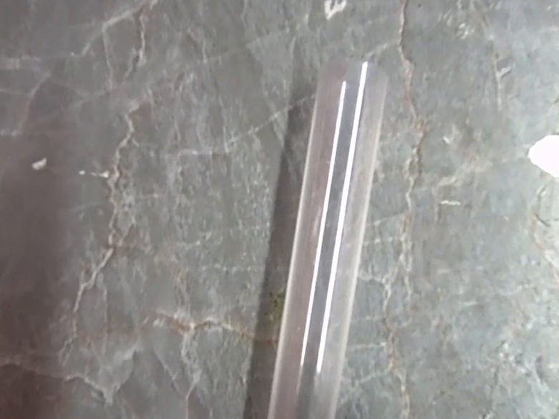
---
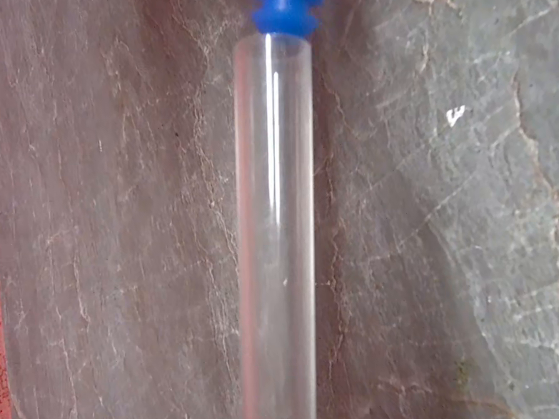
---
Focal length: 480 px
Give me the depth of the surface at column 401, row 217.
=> 14.8 centimeters
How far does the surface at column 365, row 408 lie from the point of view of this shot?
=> 15.8 centimeters
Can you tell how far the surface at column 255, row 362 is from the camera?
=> 9.0 centimeters
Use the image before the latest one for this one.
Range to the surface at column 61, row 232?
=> 11.9 centimeters
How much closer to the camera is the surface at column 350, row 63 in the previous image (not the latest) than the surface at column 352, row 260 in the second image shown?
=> 4.5 centimeters
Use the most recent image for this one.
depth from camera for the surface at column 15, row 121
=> 37.8 centimeters
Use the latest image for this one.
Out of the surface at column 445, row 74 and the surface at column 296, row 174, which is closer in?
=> The surface at column 296, row 174
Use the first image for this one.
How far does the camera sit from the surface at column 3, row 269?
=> 11.9 centimeters
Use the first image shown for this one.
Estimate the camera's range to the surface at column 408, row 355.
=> 11.1 centimeters
